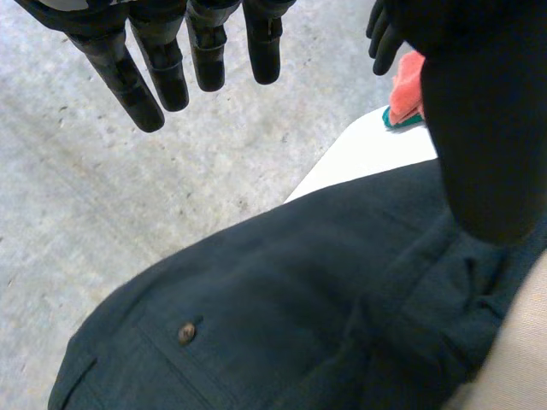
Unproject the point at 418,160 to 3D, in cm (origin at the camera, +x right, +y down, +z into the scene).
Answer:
(22.0, -7.3, 51.1)

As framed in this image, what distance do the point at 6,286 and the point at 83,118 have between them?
0.300m

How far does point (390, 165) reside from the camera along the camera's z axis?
22.14 inches

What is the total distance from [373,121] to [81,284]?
2.300ft

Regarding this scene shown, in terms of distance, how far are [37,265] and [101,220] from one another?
0.116m

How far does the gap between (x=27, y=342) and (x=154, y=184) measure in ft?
1.064

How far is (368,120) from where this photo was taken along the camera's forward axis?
2.796 feet

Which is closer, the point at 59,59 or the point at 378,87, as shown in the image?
the point at 59,59

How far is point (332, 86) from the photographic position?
929 mm

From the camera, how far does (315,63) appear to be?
90.5 centimetres

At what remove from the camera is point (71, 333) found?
54.8 centimetres

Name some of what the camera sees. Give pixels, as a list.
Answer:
- navy garment [282, 315]

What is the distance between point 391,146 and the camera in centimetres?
62.0

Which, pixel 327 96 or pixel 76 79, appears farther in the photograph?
pixel 327 96

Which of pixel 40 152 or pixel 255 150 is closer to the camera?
pixel 40 152

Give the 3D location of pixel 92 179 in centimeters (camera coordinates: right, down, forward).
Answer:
(-32.0, -5.0, 58.9)

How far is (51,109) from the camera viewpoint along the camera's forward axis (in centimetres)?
56.5

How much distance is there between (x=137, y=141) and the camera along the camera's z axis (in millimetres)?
635
